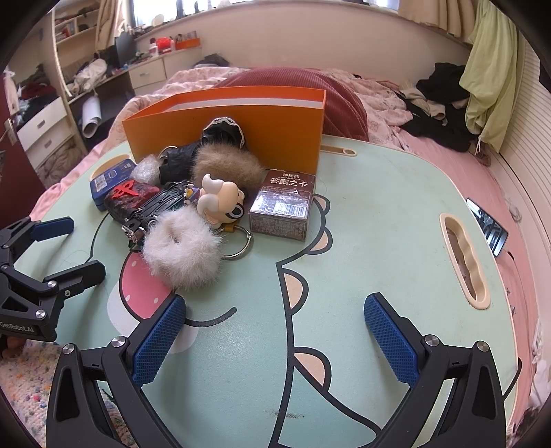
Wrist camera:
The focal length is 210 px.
Input: Considering the gripper fingers open to 5.8cm, is the brown card box at (x=280, y=209) narrow enough to fit between them?
Output: Yes.
Input: Versus the white fur pom at (x=182, y=252), is the orange box at (x=280, y=122) further right or further left in the image?
Output: right
Input: Could you check if the white fur pom at (x=182, y=252) is to the left or right of the brown card box at (x=280, y=209) in this image?
Output: left
Input: If the white fur pom at (x=182, y=252) is your reference, is the brown fur pom at (x=222, y=161) up or down in this image?
Output: up
Input: Destination is the orange box at (x=280, y=122). Moving the white fur pom at (x=182, y=252) there: closer to the camera or farther from the camera?
Output: farther
Input: Image-space vertical direction needed to move the orange box at (x=280, y=122) onto the white fur pom at (x=182, y=252): up or down?
Output: down
Input: Hey, how would you shift the brown card box at (x=280, y=209) so it ends up where the brown fur pom at (x=222, y=161) is? Use the camera's left/right, up/down and forward/back. Report lengths in centimetres.
Output: left by 4.1; up by 3.6; forward by 0.5
